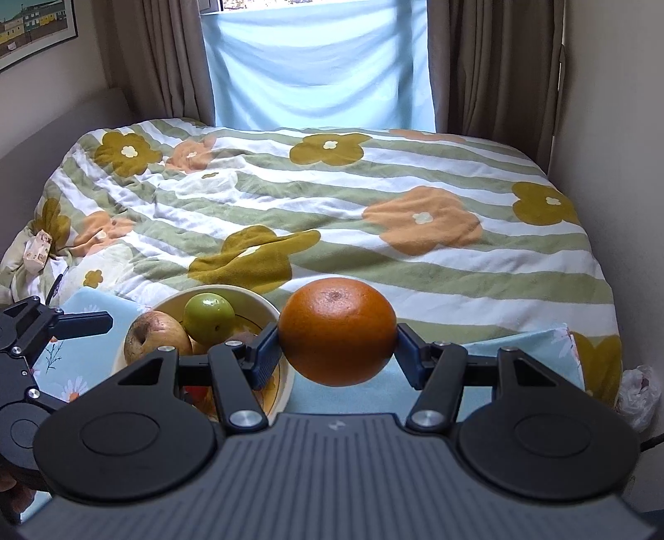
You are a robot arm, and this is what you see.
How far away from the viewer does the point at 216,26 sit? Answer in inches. 45.2 in
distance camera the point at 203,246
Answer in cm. 73.4 cm
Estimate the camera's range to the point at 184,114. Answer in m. 1.402 m
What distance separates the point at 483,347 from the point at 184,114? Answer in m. 1.701 m
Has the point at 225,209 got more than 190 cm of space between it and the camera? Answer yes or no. no
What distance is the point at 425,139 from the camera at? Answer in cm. 104.3 cm
